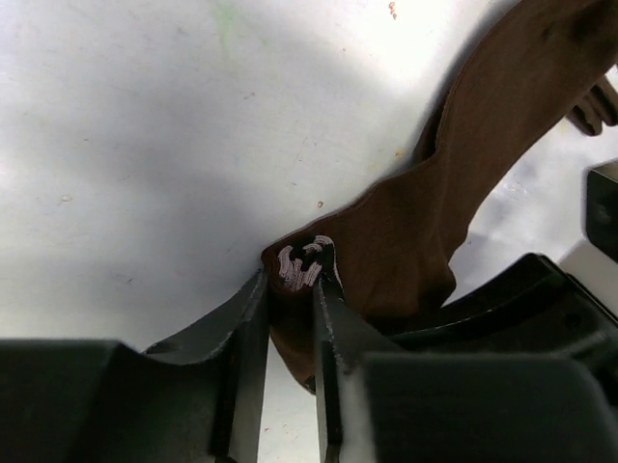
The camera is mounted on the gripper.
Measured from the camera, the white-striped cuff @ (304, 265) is 5.8 inches away.
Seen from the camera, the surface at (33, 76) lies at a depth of 3.5 inches.
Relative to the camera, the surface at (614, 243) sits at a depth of 6.5 inches.
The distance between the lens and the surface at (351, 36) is 5.1 inches.
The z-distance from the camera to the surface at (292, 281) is 5.8 inches.
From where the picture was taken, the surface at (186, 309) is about 5.5 inches away.
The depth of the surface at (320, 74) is 5.1 inches.
